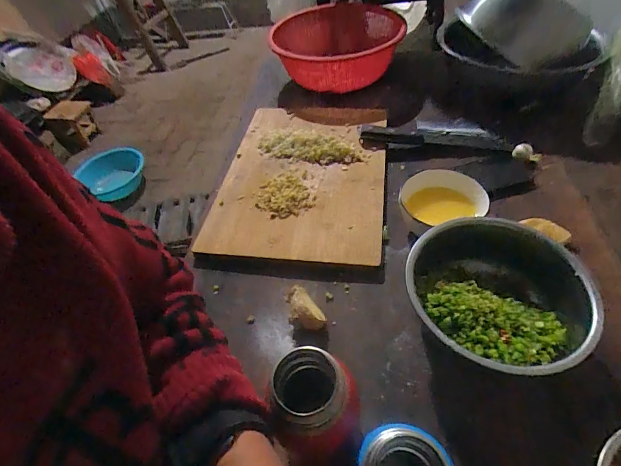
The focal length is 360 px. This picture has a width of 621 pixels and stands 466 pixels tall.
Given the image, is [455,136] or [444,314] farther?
[455,136]

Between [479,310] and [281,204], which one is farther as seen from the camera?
[281,204]

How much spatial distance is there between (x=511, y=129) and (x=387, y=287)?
52.3 centimetres

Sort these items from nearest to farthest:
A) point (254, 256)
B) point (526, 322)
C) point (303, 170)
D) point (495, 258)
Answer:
point (526, 322) < point (495, 258) < point (254, 256) < point (303, 170)

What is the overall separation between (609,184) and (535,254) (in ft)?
0.837

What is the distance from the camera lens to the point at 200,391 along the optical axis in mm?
225

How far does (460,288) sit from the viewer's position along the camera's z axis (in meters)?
0.444

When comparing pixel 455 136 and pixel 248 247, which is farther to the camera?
pixel 455 136

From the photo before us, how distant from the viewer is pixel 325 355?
0.892 ft

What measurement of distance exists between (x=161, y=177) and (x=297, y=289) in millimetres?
1792

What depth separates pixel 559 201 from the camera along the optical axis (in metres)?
0.588

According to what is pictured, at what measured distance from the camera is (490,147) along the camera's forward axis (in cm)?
64.6

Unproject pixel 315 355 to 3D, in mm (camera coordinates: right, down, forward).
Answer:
(4, 94, 280)

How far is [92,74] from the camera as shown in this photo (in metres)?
2.388

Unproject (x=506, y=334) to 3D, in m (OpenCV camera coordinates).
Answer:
(0.218, 0.113, 0.402)

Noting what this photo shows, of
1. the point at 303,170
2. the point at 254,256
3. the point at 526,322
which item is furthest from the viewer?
the point at 303,170

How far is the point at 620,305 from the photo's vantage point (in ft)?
1.547

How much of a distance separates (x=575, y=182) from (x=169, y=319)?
2.142ft

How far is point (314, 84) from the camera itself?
85.4cm

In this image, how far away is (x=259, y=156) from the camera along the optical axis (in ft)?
2.289

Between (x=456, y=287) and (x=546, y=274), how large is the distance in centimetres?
11.6

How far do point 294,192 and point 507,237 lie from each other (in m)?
0.329

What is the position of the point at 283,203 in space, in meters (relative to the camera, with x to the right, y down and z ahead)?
(-0.045, -0.049, 0.601)
